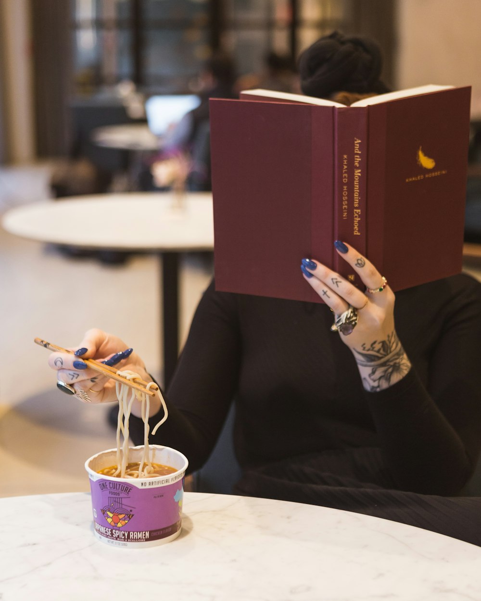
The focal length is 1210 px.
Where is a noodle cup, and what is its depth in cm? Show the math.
Position in the image: (137, 500)
Edges: (95, 535), (186, 459)
Span in the image = √((186 − 95)² + (535 − 459)²) = 119 px
Physical span ≈ 12.6 cm
Depth = focal length × physical span / span in the image = 1210 × 12.6 / 119 = 128.1 cm
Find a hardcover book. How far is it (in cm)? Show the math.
Position in the image: (338, 186)
Edges: (214, 204), (466, 168)
Span in the image = √((466 − 214)² + (204 − 168)²) = 255 px
Physical span ≈ 31.2 cm
Depth = focal length × physical span / span in the image = 1210 × 31.2 / 255 = 148.0 cm
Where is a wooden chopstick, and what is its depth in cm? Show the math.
Position in the image: (103, 369)
Edges: (35, 339), (155, 392)
Span in the image = √((155 − 35)² + (392 − 339)²) = 131 px
Physical span ≈ 14.7 cm
Depth = focal length × physical span / span in the image = 1210 × 14.7 / 131 = 135.8 cm
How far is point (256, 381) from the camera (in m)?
1.74
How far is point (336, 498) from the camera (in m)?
1.53
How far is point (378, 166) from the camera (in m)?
1.45
